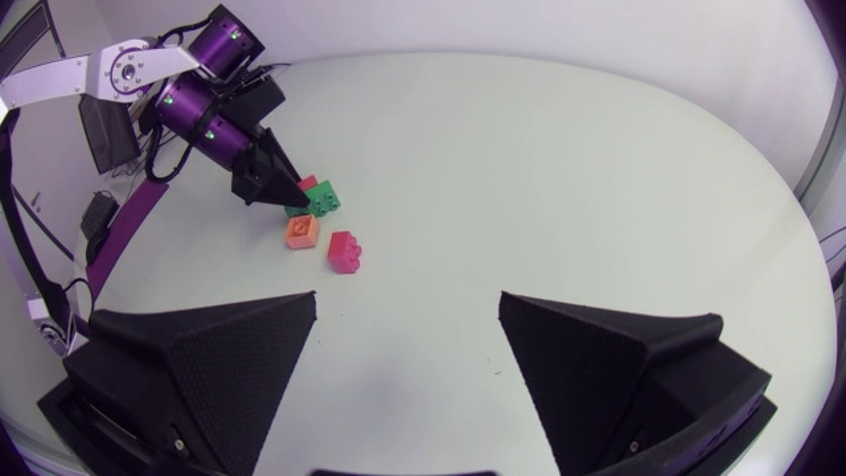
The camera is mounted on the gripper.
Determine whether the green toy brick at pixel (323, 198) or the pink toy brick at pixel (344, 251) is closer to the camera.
The pink toy brick
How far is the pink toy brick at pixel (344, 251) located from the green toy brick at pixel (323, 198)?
8.8 centimeters
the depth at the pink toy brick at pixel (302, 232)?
32.2 centimeters
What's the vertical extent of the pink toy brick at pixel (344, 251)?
2.8 centimeters
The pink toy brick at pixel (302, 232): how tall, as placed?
2.0 centimeters
